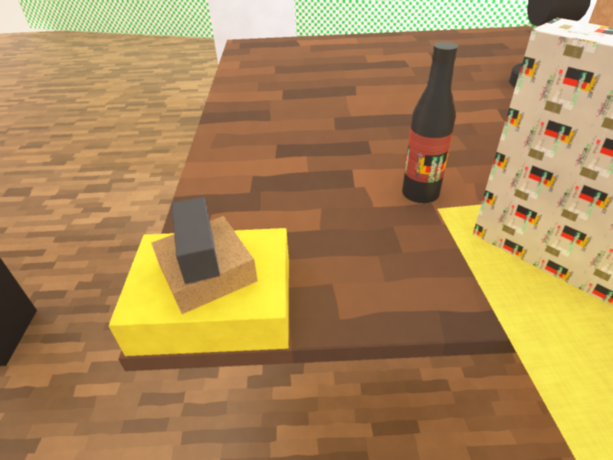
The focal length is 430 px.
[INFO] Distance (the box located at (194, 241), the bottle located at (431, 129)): 0.364m.
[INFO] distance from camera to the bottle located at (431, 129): 0.596m.
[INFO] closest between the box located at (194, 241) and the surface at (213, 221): The box located at (194, 241).
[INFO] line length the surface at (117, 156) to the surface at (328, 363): 1.857m.
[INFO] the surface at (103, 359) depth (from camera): 1.501m.
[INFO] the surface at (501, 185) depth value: 0.546m.
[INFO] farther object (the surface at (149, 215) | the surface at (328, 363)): The surface at (149, 215).
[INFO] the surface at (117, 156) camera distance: 2.560m.
